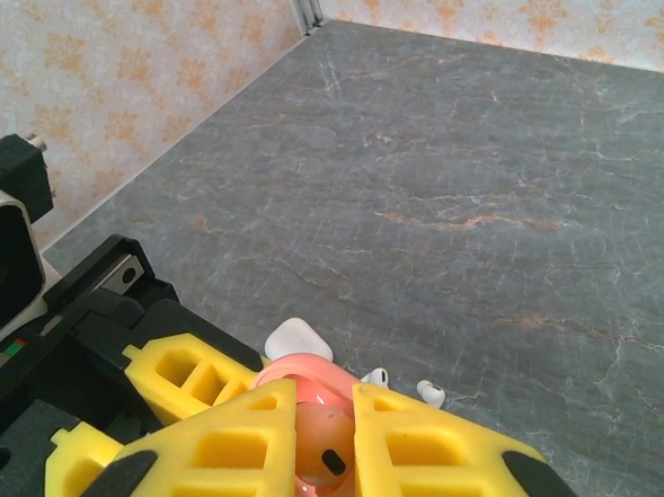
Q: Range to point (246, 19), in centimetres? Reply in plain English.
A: The depth of point (246, 19) is 74.5 cm.
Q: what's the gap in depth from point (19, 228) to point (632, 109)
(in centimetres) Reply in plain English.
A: In this image, point (632, 109) is behind point (19, 228) by roughly 36.2 cm.
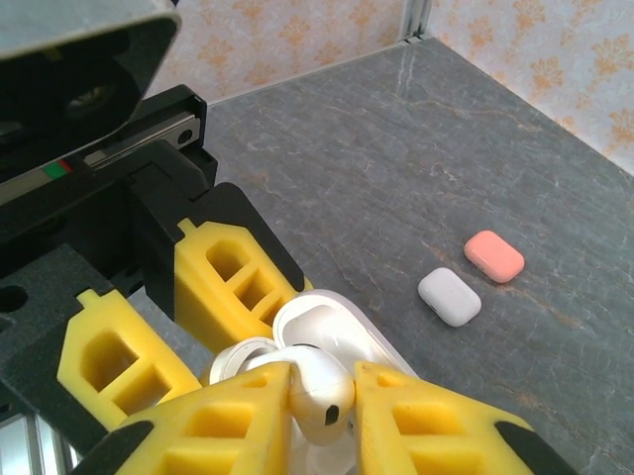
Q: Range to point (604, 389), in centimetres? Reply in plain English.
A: The depth of point (604, 389) is 35.2 cm.
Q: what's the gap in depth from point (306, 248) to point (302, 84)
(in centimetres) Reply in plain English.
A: In this image, point (302, 84) is behind point (306, 248) by roughly 18.7 cm.
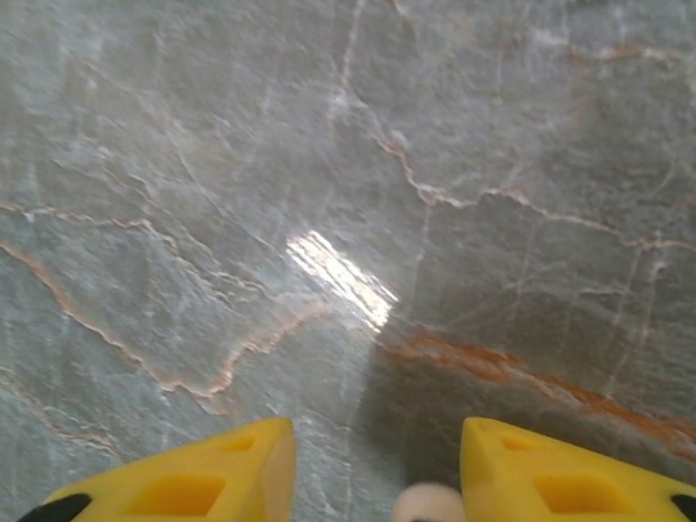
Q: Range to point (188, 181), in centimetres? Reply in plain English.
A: The depth of point (188, 181) is 12.0 cm.
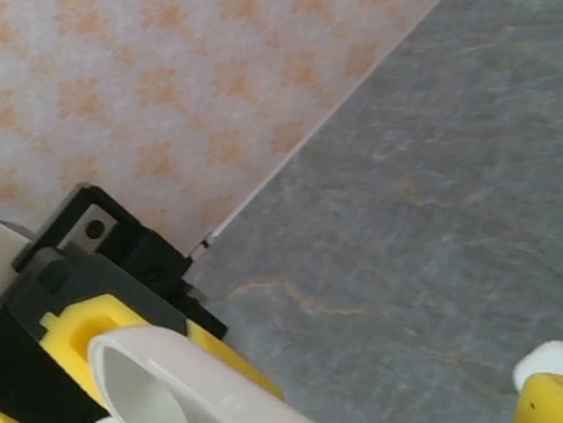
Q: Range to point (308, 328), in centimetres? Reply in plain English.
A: The depth of point (308, 328) is 53.4 cm.
